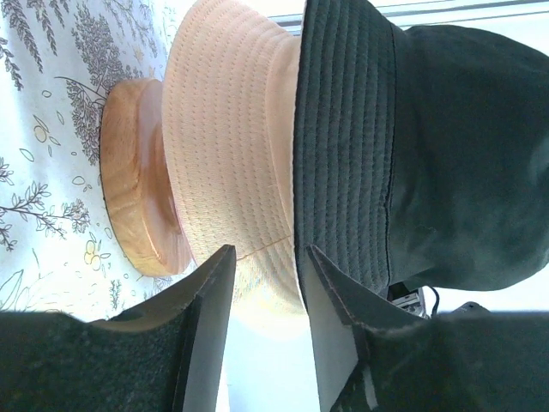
- Rotate the picture so its right edge becomes the top. Is the dark hat at <422, 129> now below or above the tan hat at <232, 79>?
- above
- If this photo were flipped horizontally, would the dark hat at <422, 129> appear on the right or left side of the gripper?
- left
